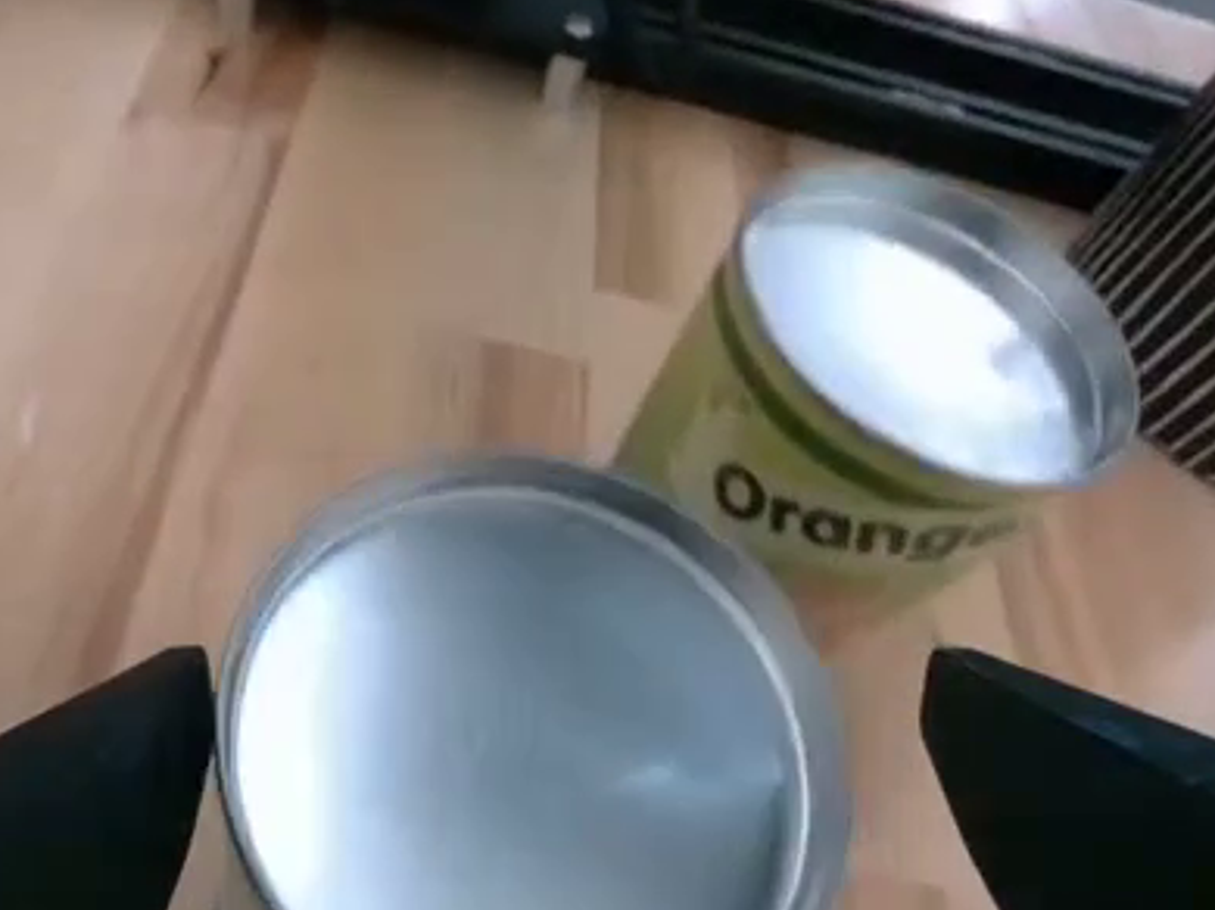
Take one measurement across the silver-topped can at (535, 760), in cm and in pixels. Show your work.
Real span: about 6.7 cm
Edges: (216, 760), (842, 760)
Apparent span = 842 - 216 = 626 px
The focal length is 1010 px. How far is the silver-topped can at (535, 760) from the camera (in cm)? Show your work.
Depth = focal length * real span / apparent span = 1010 * 6.7 / 626 = 10.8 cm
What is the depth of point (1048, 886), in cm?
8.9
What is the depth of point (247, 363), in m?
0.240
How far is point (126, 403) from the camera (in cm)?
22.7
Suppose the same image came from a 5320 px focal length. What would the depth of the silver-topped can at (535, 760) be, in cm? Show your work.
Depth = focal length * real span / apparent span = 5320 * 6.7 / 626 = 56.9 cm
